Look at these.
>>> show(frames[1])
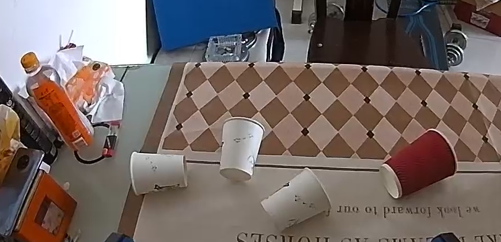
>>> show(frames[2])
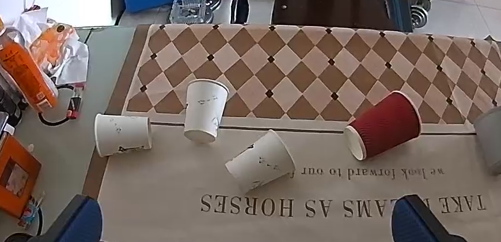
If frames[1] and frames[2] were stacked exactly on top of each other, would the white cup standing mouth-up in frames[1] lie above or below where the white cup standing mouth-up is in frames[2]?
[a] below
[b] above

a

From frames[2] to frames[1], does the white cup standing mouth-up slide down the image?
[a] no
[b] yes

b

